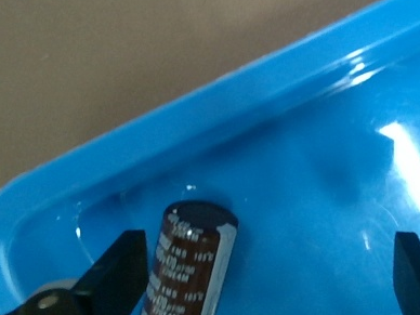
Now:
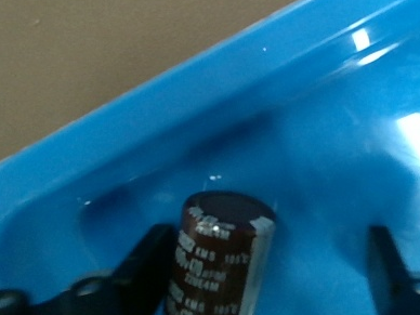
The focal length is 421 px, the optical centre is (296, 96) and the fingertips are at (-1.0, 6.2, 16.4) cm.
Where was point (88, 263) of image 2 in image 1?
[84, 257]
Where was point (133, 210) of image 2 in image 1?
[122, 214]
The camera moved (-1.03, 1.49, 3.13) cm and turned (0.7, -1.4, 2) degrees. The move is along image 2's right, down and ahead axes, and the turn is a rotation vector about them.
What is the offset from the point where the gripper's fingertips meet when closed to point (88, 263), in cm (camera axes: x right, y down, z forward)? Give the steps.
In image 1: (84, 257)
Lens distortion: small, but the shift is too small to rely on once the turn is undone
Depth by eye ≈ 14.5 cm
Right of the camera = (x - centre x) * depth / focal length = (88 - 296) * 14.5 / 421 = -7.2 cm
Down from the camera = (y - centre y) * depth / focal length = (263 - 96) * 14.5 / 421 = 5.8 cm
Offset = (right, down, depth) - fingertips = (-7.2, 5.8, 14.5) - (-1.0, 6.2, 16.4) = (-6.2, -0.4, -1.9) cm
Between the fingers? no
